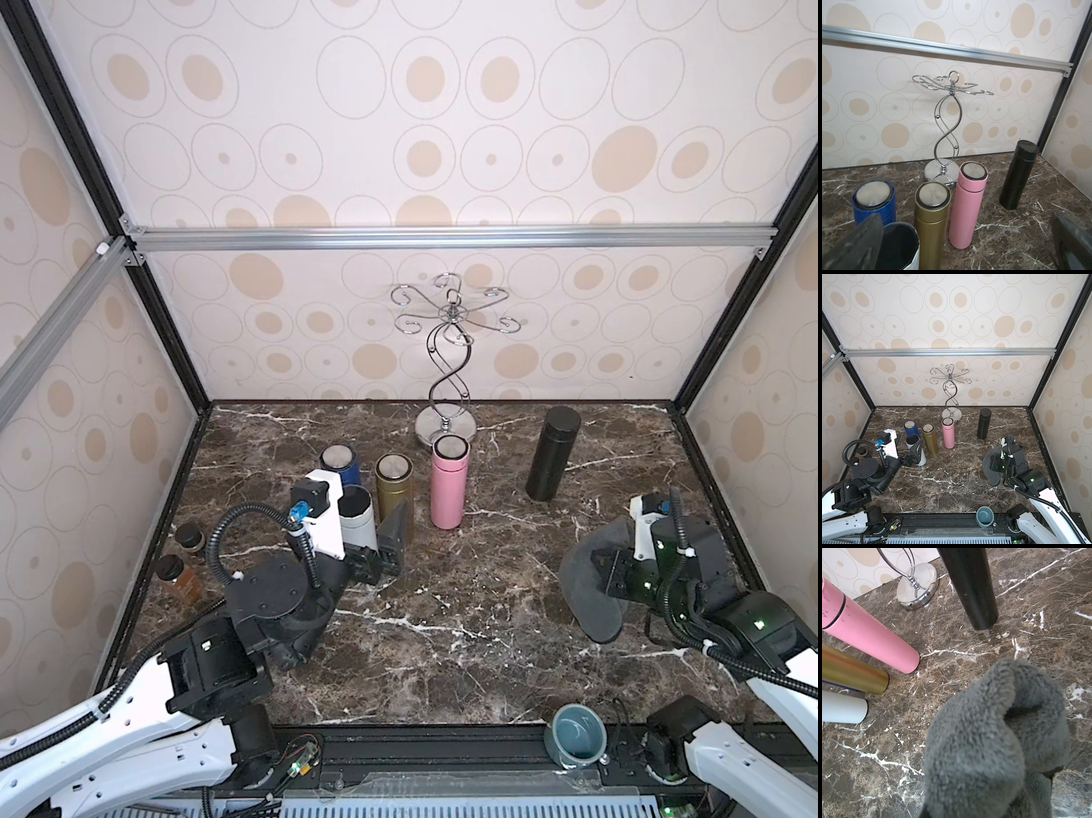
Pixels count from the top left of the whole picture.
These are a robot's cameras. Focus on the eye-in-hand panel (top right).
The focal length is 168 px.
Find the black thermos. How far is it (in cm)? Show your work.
Position in the image: (1020, 179)
Edges: (1007, 209), (1029, 141)
Span in pixels = √((1029 - 1007)² + (209 - 141)²) = 71 px
True span ≈ 23.0 cm
Distance from the camera = focal length · true span / span in pixels = 168 · 23.0 / 71 = 54.4 cm
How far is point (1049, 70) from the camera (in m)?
0.764
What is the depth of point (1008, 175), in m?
0.536
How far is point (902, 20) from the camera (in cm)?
49.8
